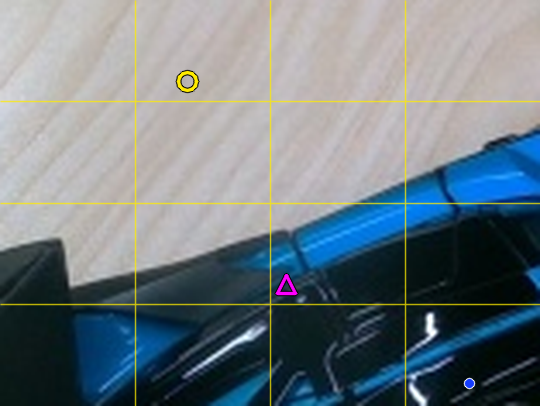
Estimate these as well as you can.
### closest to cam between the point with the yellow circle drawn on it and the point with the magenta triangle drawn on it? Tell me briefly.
The point with the magenta triangle drawn on it is the nearer one.

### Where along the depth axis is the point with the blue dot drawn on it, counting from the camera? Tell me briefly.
The camera is 0.086 metres from the point with the blue dot drawn on it.

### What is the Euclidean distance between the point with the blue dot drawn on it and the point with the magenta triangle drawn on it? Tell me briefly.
Approximately 0.028 metres.

